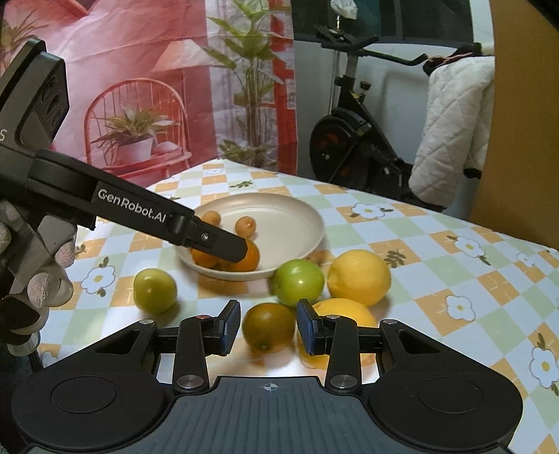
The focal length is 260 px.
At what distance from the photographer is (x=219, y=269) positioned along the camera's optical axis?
0.969 feet

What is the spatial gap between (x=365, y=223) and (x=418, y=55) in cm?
113.9

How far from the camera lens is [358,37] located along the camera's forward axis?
1202 mm

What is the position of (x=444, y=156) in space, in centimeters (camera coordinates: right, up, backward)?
(50.5, 25.3, -59.1)

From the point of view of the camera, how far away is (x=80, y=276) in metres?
0.30

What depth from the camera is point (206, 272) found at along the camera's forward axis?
0.886ft

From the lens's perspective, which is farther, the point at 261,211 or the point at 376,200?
the point at 376,200

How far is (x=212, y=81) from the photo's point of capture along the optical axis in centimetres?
86.4

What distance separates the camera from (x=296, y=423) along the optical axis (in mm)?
45

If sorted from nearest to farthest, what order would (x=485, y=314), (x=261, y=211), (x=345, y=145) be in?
(x=485, y=314)
(x=261, y=211)
(x=345, y=145)

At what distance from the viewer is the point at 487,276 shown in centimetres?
25.2

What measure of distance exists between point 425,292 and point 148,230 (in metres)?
0.28

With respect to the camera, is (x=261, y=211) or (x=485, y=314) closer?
(x=485, y=314)

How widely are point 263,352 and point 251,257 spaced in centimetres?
10.3

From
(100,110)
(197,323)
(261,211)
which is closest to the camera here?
(197,323)

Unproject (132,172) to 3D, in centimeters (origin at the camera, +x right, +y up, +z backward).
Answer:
(-53.8, 28.6, -90.4)

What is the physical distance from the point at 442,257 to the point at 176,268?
0.35m

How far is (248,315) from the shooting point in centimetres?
20.6

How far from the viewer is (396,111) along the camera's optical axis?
114.7cm

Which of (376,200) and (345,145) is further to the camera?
(345,145)

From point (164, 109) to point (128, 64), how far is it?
0.793 feet

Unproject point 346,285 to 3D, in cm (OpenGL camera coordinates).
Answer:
(6.7, -3.5, -21.5)

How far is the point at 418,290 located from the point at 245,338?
0.635 feet
